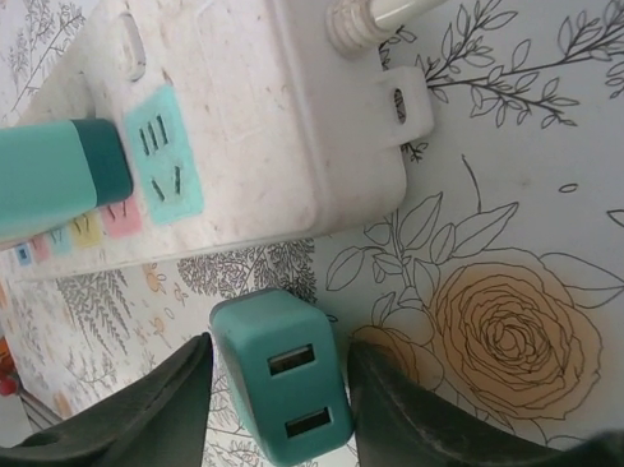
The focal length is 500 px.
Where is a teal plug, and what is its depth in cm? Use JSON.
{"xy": [273, 338], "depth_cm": 13.0}
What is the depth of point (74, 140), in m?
0.147
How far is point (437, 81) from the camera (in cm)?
10.6
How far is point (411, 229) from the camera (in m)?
0.123
